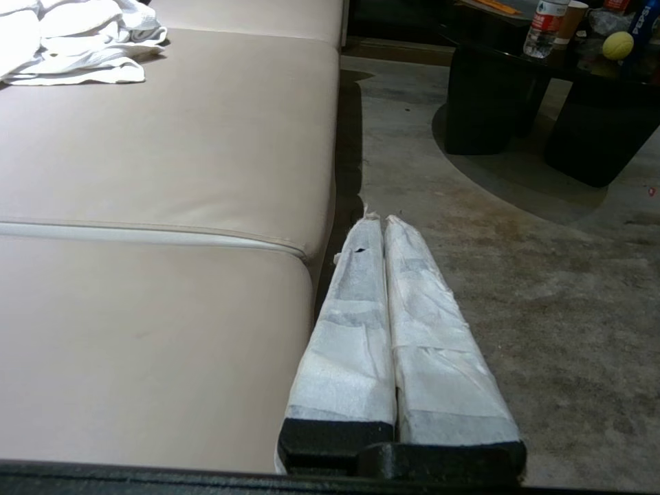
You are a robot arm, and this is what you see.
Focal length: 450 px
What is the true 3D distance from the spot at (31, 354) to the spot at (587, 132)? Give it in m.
1.571 meters.
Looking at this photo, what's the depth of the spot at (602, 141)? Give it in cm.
138.7 centimeters.
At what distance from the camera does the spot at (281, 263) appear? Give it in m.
0.456 meters.
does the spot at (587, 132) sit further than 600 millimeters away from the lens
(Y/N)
Y.
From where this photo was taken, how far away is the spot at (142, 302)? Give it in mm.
399 millimeters.
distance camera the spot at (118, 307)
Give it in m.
0.392 meters.
